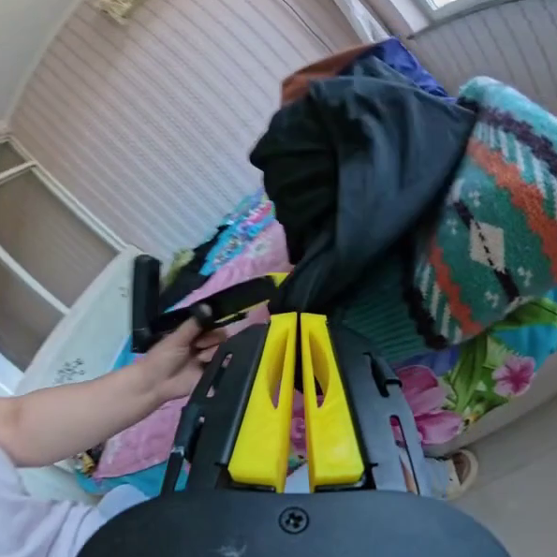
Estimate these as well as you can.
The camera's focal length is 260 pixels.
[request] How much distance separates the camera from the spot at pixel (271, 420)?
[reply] 0.07 m
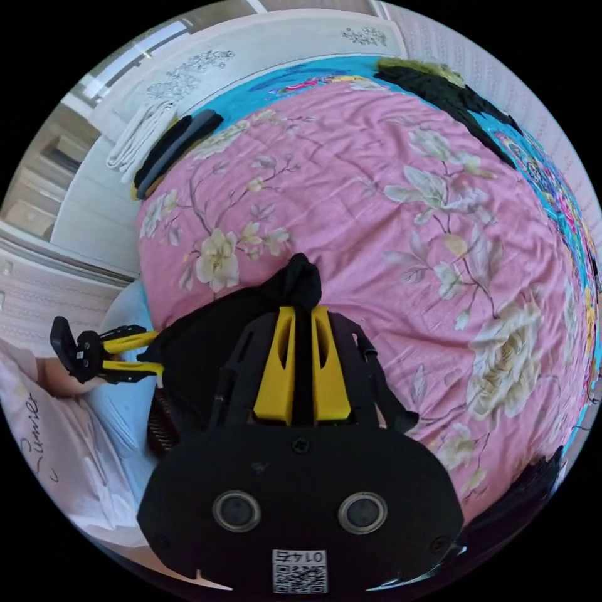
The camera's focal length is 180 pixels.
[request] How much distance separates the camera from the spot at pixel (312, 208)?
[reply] 0.20 m
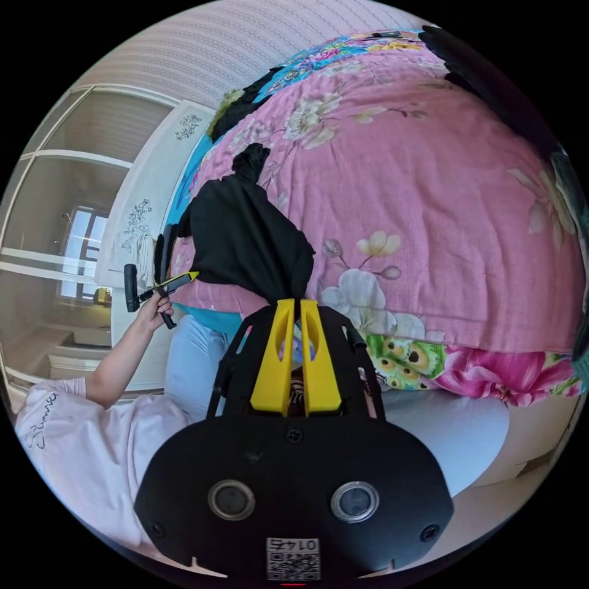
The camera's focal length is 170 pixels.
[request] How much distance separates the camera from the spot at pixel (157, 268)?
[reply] 0.75 m
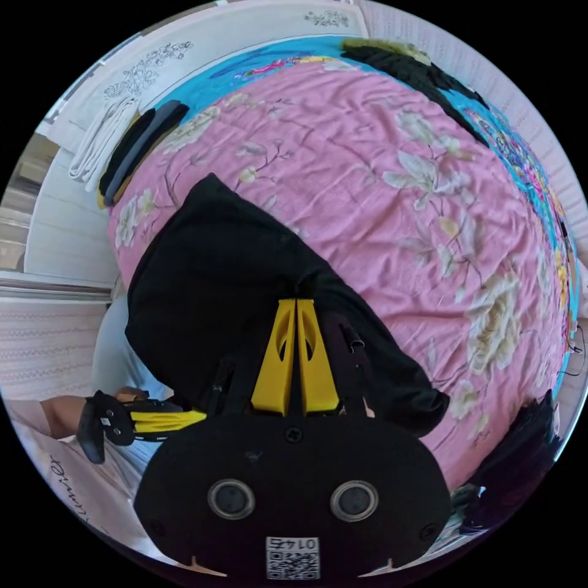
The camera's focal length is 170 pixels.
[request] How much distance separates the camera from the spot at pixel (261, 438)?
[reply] 0.04 m
